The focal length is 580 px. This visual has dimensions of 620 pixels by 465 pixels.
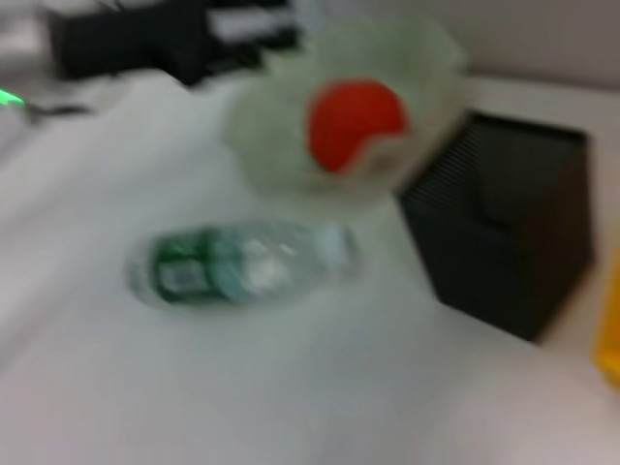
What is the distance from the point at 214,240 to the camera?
1.479 ft

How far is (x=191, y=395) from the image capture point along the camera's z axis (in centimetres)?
42.1

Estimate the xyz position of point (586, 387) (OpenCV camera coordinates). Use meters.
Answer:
(0.146, 0.083, 0.321)

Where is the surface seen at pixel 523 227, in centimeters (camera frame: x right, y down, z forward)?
(9.8, -0.3, 28.0)

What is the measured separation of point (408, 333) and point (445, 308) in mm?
29

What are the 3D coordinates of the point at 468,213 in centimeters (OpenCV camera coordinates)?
(7.5, -1.0, 29.2)

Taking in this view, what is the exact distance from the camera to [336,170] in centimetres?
47.9

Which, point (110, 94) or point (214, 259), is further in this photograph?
point (110, 94)

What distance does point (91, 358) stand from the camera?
1.594ft

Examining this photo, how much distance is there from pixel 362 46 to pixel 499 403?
36.8 cm

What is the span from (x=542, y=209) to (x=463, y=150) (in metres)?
0.056

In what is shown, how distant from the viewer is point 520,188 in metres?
0.288

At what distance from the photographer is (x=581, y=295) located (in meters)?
0.355

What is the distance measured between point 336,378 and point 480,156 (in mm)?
170

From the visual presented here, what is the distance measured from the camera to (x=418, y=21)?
1.707 feet

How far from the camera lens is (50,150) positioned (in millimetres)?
757

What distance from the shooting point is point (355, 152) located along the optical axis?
46.2 centimetres

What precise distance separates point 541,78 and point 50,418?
19.01 inches

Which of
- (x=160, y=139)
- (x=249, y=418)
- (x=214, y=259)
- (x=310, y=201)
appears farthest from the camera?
(x=160, y=139)

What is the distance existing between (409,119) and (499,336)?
208mm

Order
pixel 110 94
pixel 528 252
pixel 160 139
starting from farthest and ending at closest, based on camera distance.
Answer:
1. pixel 110 94
2. pixel 160 139
3. pixel 528 252

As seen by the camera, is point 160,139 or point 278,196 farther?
point 160,139

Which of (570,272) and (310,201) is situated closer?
(570,272)
